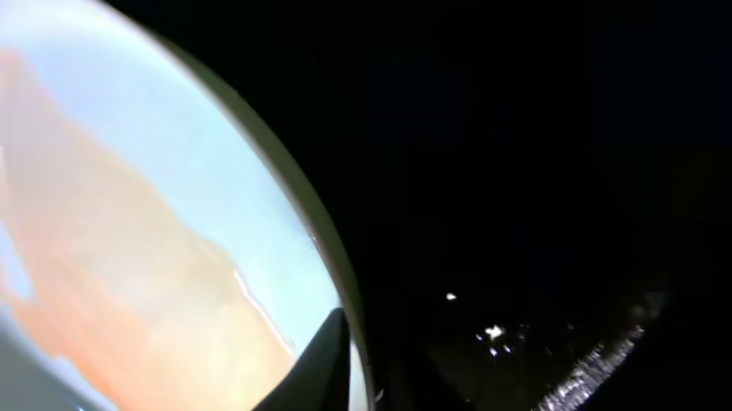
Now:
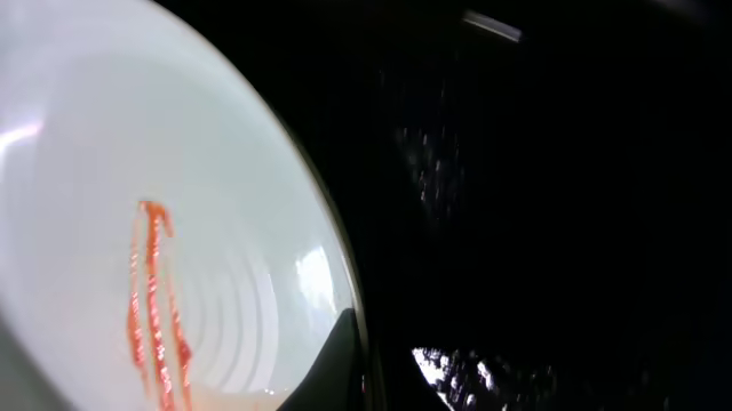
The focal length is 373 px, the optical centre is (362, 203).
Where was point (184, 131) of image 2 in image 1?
out of view
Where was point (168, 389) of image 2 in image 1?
out of view
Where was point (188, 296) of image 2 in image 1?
out of view
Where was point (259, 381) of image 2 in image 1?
out of view
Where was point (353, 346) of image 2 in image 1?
on the gripper
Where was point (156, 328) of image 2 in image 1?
out of view
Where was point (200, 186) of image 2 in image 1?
out of view
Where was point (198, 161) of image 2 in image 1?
out of view
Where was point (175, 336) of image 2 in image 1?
out of view
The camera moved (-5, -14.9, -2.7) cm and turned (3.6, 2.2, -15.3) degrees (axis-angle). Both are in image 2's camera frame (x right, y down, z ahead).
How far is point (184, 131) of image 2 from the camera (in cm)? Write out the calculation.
Match in image 1: out of view, so can't triangulate
Depth ≈ 9.9 cm
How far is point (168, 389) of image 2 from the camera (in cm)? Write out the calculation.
Match in image 1: out of view, so can't triangulate
Depth ≈ 12.8 cm
